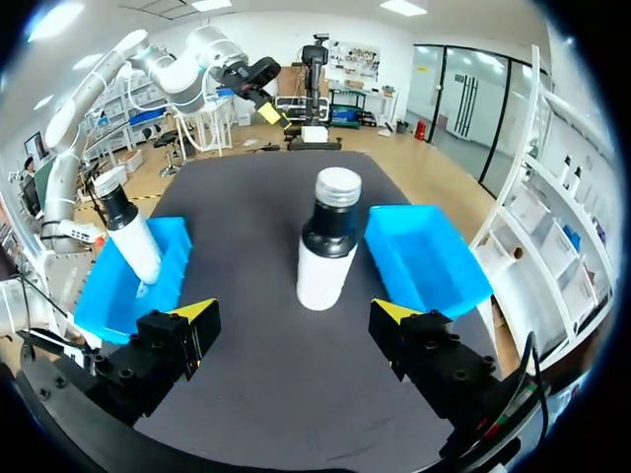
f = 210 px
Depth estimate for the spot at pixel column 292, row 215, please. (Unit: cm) 45.0 centimetres
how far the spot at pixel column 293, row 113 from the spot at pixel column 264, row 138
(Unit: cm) 73.3 centimetres
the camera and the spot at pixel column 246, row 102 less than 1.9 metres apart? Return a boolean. false
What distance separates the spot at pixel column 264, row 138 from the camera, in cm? 291.7 centimetres
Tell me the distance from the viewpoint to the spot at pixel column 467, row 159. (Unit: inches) 105.7 inches
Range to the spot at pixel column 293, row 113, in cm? 312.2 centimetres
